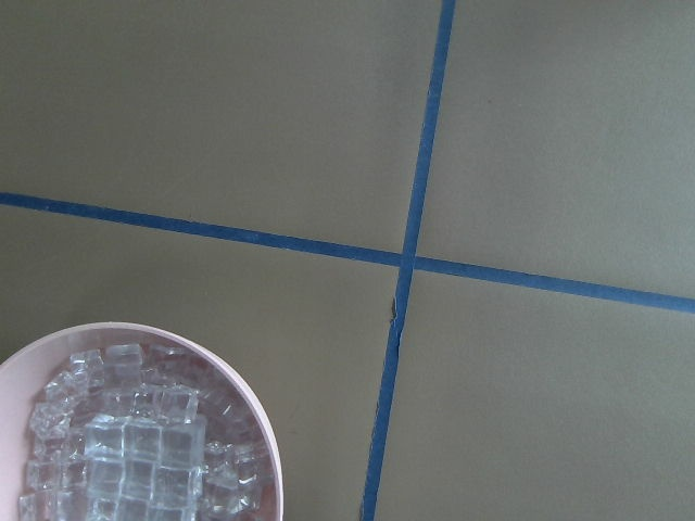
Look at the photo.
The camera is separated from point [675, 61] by three hundred eighty-four millimetres.
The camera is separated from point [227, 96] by four hundred three millimetres.
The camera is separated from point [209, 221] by three hundred ninety-five millimetres.
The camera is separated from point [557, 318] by three hundred seventy-four millimetres.
